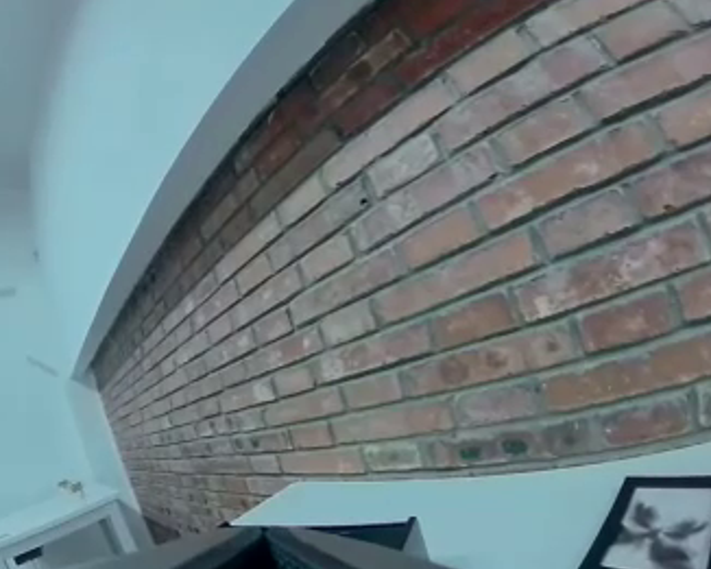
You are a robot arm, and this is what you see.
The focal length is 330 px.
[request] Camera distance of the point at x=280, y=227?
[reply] 24.2in.
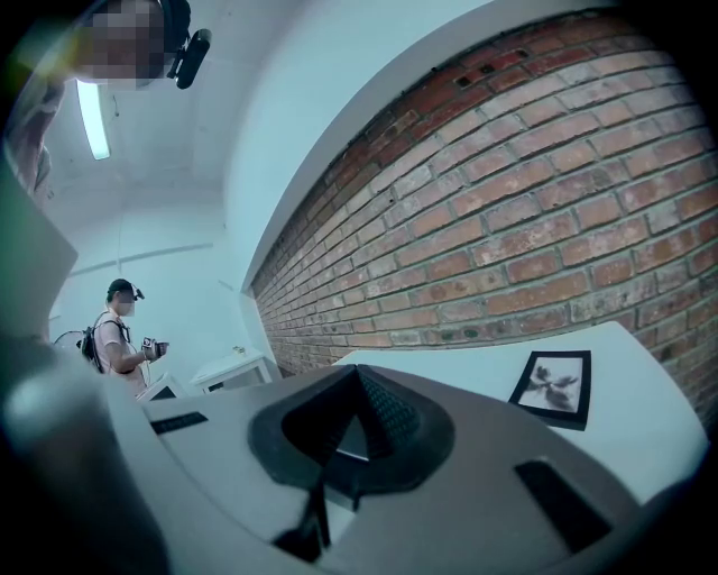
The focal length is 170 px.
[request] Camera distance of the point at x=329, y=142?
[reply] 16.3in.
